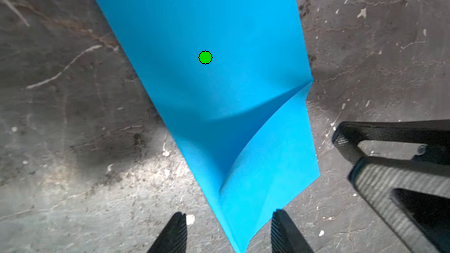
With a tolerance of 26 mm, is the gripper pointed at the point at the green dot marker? Nope
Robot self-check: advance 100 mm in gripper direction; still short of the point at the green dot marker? Nope
